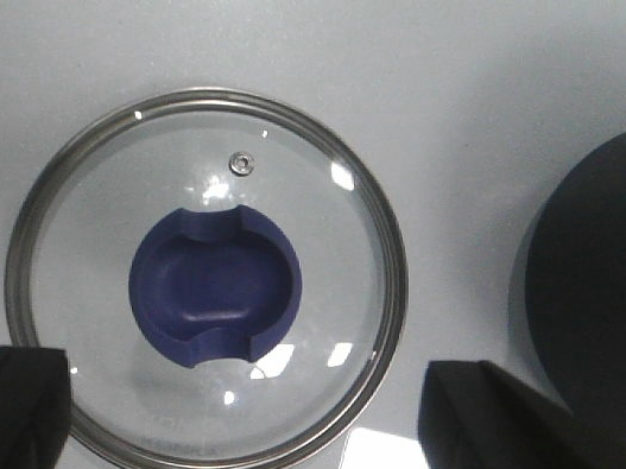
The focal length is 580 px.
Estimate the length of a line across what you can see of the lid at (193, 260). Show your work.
Real size ≈ 17.7 cm
Endpoints: (101, 117), (317, 450)
Size in pixels = sqrt((317 - 101)^2 + (450 - 117)^2) = 397 px
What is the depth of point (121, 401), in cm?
26.0
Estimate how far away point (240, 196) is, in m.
0.267
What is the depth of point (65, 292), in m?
0.259
